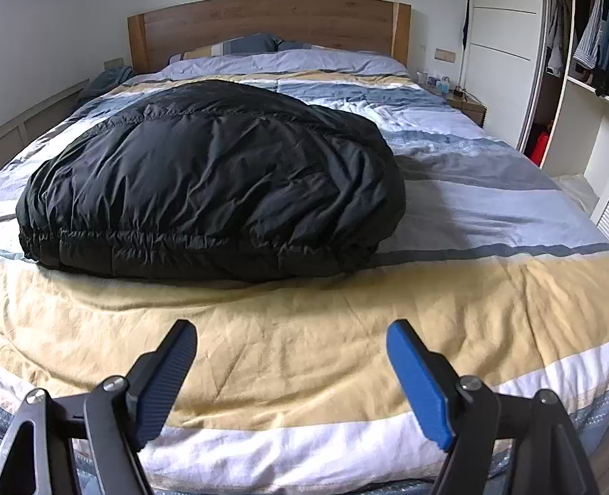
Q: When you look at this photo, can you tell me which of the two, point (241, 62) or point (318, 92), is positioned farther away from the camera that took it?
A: point (241, 62)
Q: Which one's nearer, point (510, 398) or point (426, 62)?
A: point (510, 398)
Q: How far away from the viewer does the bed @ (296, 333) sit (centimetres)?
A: 29cm
